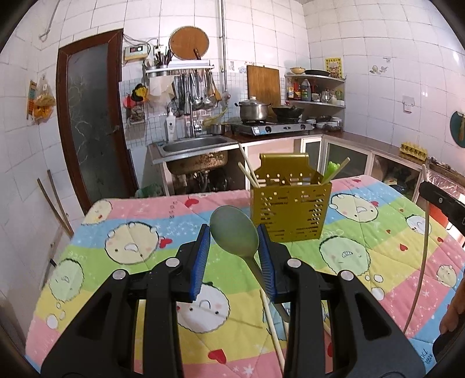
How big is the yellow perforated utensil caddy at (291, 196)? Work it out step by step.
Physical size ≈ 18.1 cm
Edges: (291, 153), (291, 241)
Apparent size = 241 - 153 = 88 px
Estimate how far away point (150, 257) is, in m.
0.31
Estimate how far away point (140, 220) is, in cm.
42.0
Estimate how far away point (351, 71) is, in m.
1.44
